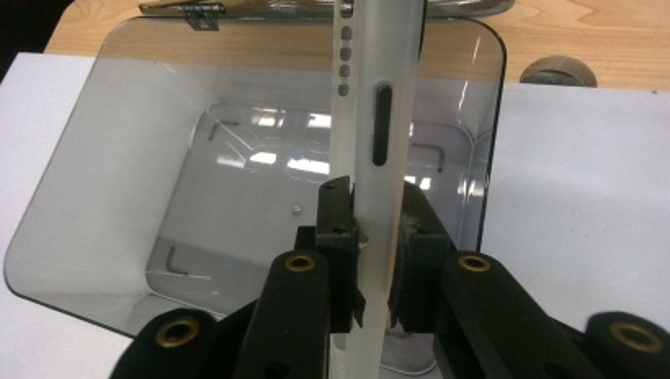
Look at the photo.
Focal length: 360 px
| depth to point column 224, row 221 (centimetres) | 27.1 |
| more distant: point column 316, row 268 or point column 479, row 213 | point column 479, row 213 |
| closer: point column 80, row 33 or point column 152, row 154 | point column 152, row 154 |
| point column 110, row 275 camera range (centimetres) | 24.4 |
| range to point column 397, row 77 (centimetres) | 6.4 |
